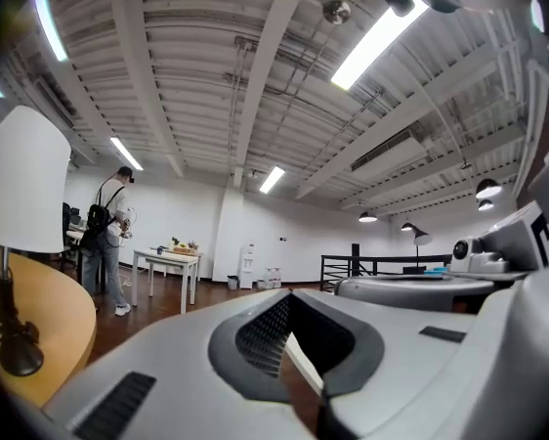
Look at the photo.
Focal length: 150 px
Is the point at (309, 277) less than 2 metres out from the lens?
no
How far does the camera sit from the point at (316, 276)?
397.1 centimetres
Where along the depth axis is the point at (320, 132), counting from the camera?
202.5 centimetres
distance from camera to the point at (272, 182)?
272.4 centimetres
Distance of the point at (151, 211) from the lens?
296.4 centimetres
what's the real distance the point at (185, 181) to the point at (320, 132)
324.4 centimetres
